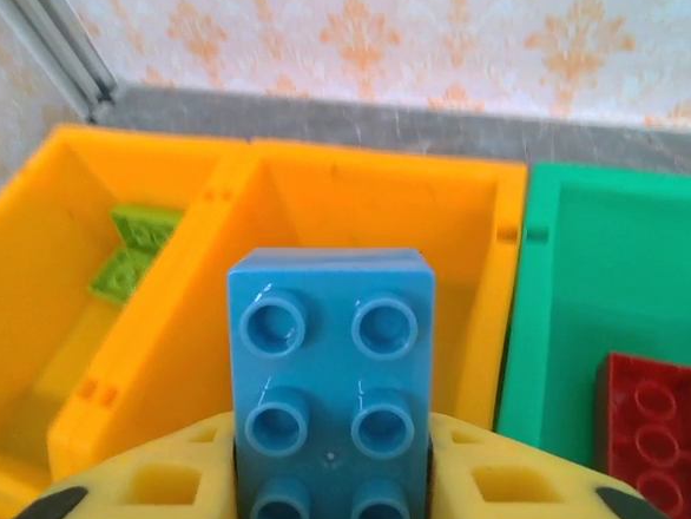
Out of the point at (x=28, y=394) and the blue brick seen at (x=331, y=399), the one further from the camera is the point at (x=28, y=394).
The z-distance from the camera to the point at (x=188, y=263) is 174 mm.
In this image, the depth of the point at (x=267, y=151) is roughly 204 mm.
The 3D distance between the point at (x=430, y=204) and the blue brick seen at (x=331, y=399) comes to 133 mm.
The depth of the point at (x=625, y=472) is 157 mm.
The depth at the point at (x=110, y=76) is 449 mm.
The segment joining the point at (x=267, y=151) and the point at (x=28, y=394) has a length of 184 mm.
The straight-line distance between the point at (x=188, y=263) and the point at (x=110, y=76) is 372 mm.
